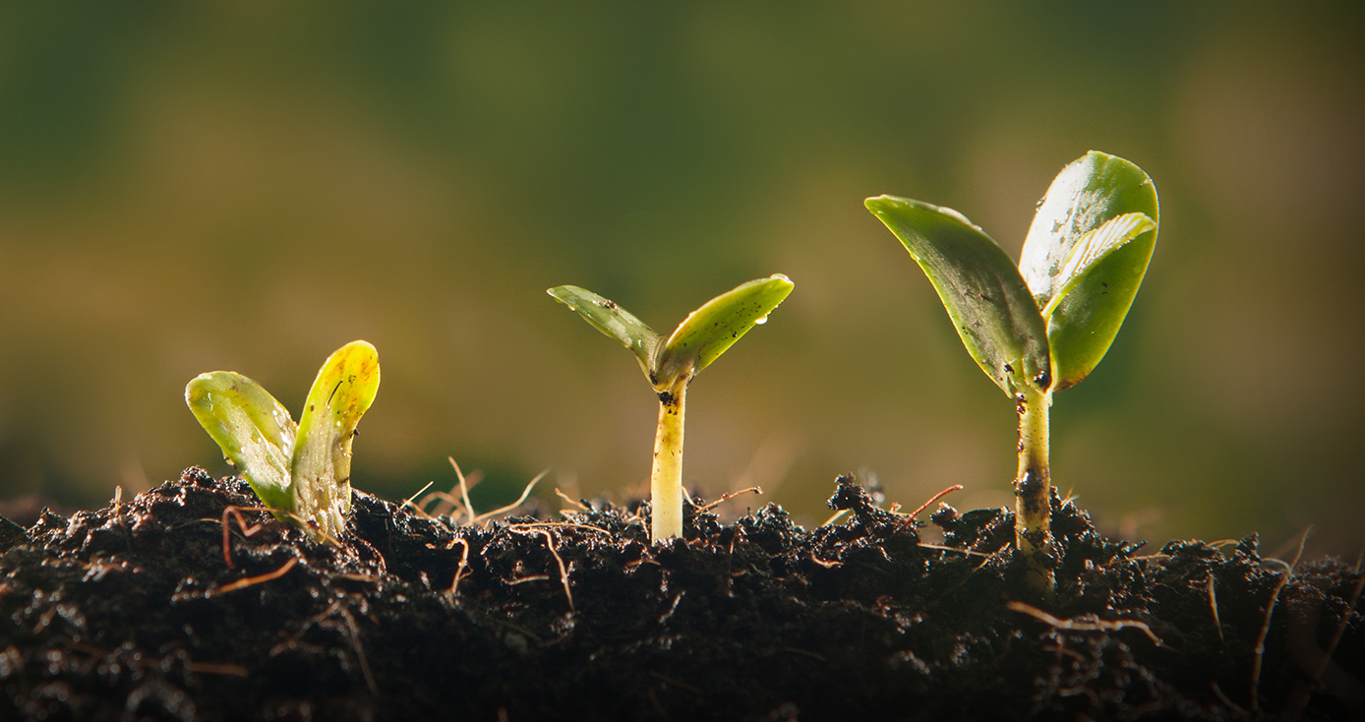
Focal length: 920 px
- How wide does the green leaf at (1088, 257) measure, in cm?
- 1.6 cm or so.
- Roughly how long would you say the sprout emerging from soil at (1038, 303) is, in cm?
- Approximately 5.5 cm.
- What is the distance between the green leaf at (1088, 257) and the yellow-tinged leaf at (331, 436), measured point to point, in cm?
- ~10.5 cm
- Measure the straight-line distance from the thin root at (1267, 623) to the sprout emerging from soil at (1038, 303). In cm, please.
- Somewhere around 4.8 cm.
